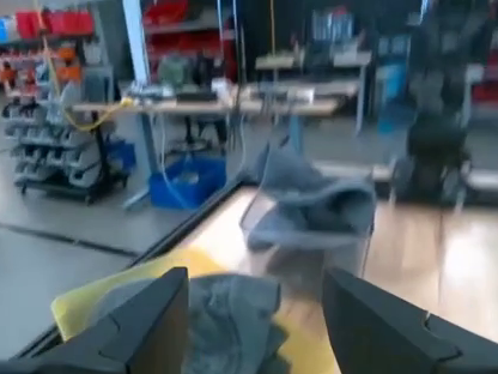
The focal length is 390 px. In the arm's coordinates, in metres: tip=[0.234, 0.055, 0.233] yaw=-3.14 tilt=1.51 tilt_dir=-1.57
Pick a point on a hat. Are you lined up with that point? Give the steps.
Hat: pixel (225, 330)
Where the gripper would land, going straight down: below the image
Error right in the image ≈ -0.017 m
Error up in the image ≈ 0.169 m
Image right, in the arm's axes = (cos(yaw), sin(yaw)) = (cos(-3.14), sin(-3.14)) = (-1.000, -0.002)
Image up, in the arm's axes = (-sin(yaw), cos(yaw)) = (0.002, -1.000)
Move = error right × image right + error up × image up = -0.017 × (-1.000, -0.002) + 0.169 × (0.002, -1.000) = (0.017, -0.169) m
Goal = tip + move = (0.234, 0.055) + (0.017, -0.169) = (0.251, -0.114) m
Distance to move = √(0.017² + (-0.169)²) = 0.170 m
Lined up (within 0.02 m)? 0.170 ≥ 0.02, so no
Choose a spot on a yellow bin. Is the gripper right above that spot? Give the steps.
Yellow bin: pixel (80, 305)
Where the gripper would land, going straight down: below the image
Error right in the image ≈ -0.181 m
Error up in the image ≈ 0.265 m
Image right, in the arm's axes = (cos(yaw), sin(yaw)) = (cos(-3.14), sin(-3.14)) = (-1.000, -0.002)
Image up, in the arm's axes = (-sin(yaw), cos(yaw)) = (0.002, -1.000)
Move = error right × image right + error up × image up = -0.181 × (-1.000, -0.002) + 0.265 × (0.002, -1.000) = (0.182, -0.265) m
Goal = tip + move = (0.234, 0.055) + (0.182, -0.265) = (0.416, -0.210) m
Distance to move = √(0.182² + (-0.265)²) = 0.321 m
Lined up (within 0.02 m)? 0.321 ≥ 0.02, so no
